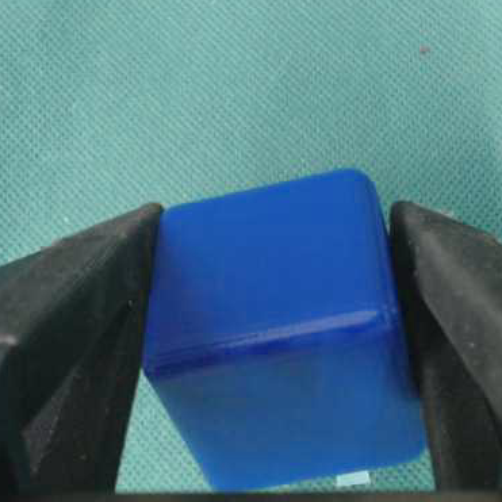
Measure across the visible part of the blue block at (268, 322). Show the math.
Real span ≈ 4.9 cm
Opposite edges: (242, 191), (301, 481)
Span in pixels = √((301 − 242)² + (481 − 191)²) = 296 px
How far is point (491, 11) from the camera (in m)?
0.203
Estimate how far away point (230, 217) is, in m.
0.144
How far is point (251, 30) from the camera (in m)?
0.206
